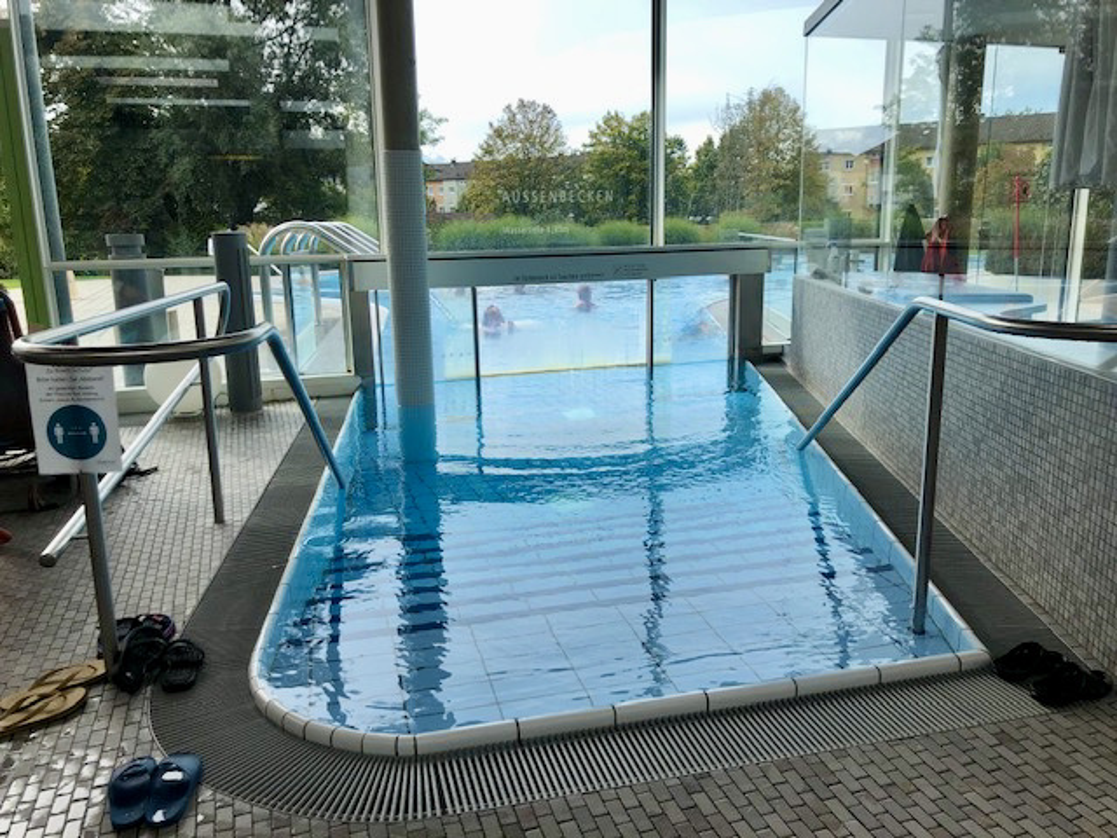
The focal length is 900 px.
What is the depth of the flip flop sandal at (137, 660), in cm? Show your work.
Opposite edges: (153, 627), (122, 691)
True size ≈ 21.3 cm
Apparent size = √((153 - 122)² + (691 - 627)²) = 71 px
Depth = focal length × true size / apparent size = 900 × 21.3 / 71 = 270.0 cm
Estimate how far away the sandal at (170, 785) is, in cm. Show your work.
Opposite edges: (182, 753), (165, 827)
True size ≈ 17.2 cm
Apparent size = √((182 - 165)² + (827 - 753)²) = 76 px
Depth = focal length × true size / apparent size = 900 × 17.2 / 76 = 203.7 cm
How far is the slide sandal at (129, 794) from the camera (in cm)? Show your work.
Opposite edges: (137, 757), (120, 831)
True size ≈ 17.3 cm
Apparent size = √((137 - 120)² + (831 - 757)²) = 76 px
Depth = focal length × true size / apparent size = 900 × 17.3 / 76 = 204.9 cm
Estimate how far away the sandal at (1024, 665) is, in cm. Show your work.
Opposite edges: (1000, 678), (1060, 652)
True size ≈ 18.4 cm
Apparent size = √((1060 - 1000)² + (678 - 652)²) = 65 px
Depth = focal length × true size / apparent size = 900 × 18.4 / 65 = 254.8 cm
